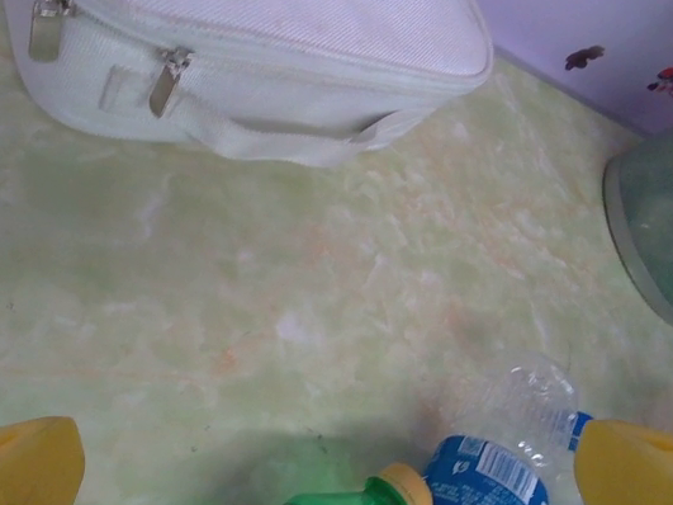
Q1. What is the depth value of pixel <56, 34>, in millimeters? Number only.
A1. 185

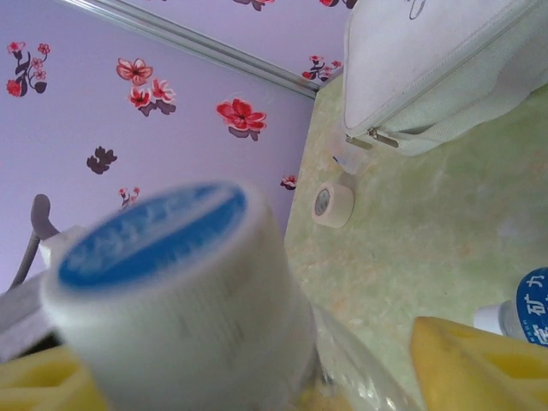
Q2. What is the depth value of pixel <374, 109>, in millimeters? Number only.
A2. 332

